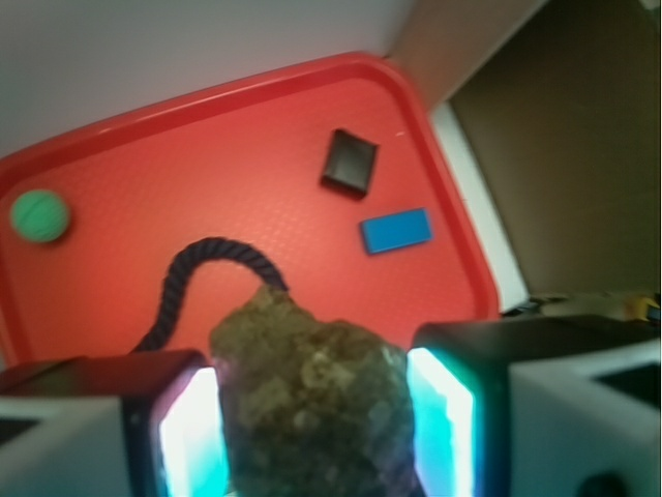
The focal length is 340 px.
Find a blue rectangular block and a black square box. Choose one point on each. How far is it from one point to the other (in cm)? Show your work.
Blue rectangular block: at (395, 231), depth: about 29.4 cm
Black square box: at (349, 165), depth: about 28.4 cm
Offset across the image: about 6.8 cm
Depth offset = 29.4 - 28.4 = 1.0 cm
Straight-line distance = sqrt(offset across the image^2 + depth offset^2) = sqrt(6.8^2 + 1.0^2) = 6.9 cm
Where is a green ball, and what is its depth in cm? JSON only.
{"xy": [40, 216], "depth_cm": 24.7}
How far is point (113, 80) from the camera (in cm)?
24.1
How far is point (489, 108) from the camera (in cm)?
28.7
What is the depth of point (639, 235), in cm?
21.0
